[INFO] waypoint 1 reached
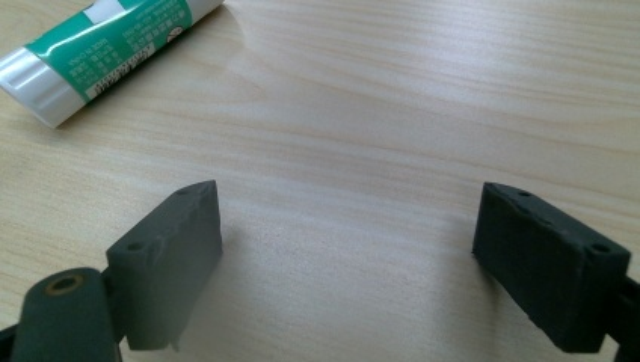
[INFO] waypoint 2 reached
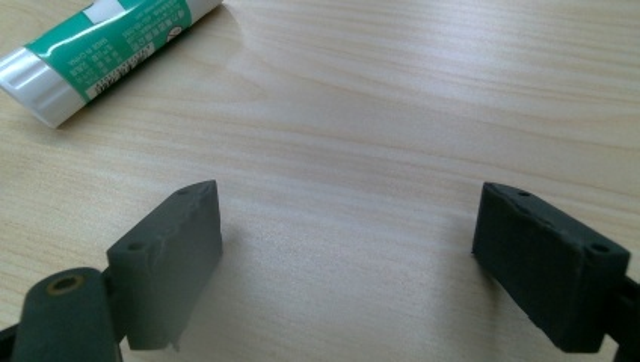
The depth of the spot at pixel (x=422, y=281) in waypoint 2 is 10.0 cm.
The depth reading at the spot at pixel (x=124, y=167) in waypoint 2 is 11.8 cm.
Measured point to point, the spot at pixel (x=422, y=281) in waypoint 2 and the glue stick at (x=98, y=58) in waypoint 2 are 13.7 cm apart.
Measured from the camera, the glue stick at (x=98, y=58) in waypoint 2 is 12.0 cm away.
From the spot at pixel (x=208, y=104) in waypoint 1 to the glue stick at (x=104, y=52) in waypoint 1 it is 4.1 cm.
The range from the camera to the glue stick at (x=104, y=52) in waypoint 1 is 12.1 cm.
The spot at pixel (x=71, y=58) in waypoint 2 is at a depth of 11.5 cm.
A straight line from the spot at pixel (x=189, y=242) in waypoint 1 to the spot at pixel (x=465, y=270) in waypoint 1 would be 8.1 cm long.
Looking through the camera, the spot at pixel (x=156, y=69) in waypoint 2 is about 14.1 cm away.
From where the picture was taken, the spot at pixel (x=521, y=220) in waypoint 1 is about 7.2 cm away.
